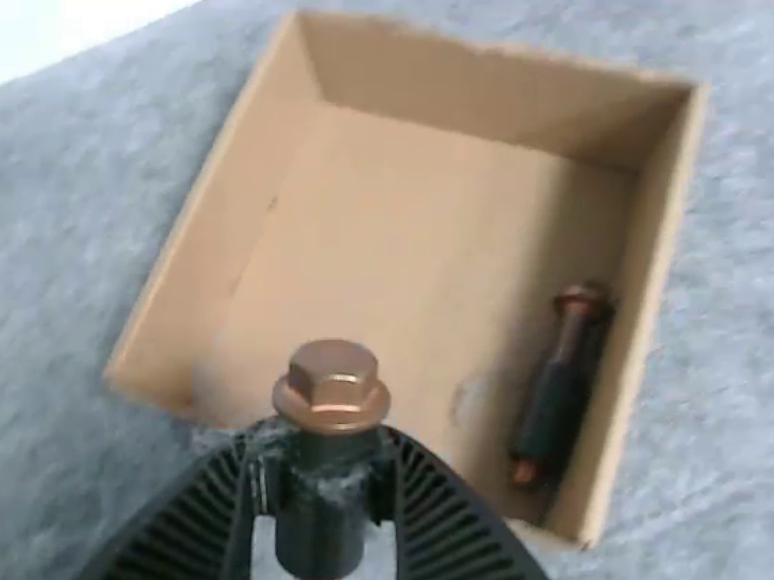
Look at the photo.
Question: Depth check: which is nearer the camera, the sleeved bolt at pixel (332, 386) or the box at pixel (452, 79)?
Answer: The sleeved bolt

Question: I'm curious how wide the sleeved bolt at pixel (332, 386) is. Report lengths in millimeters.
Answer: 19 mm

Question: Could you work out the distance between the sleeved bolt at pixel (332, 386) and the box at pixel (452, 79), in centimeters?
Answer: 17.7 cm

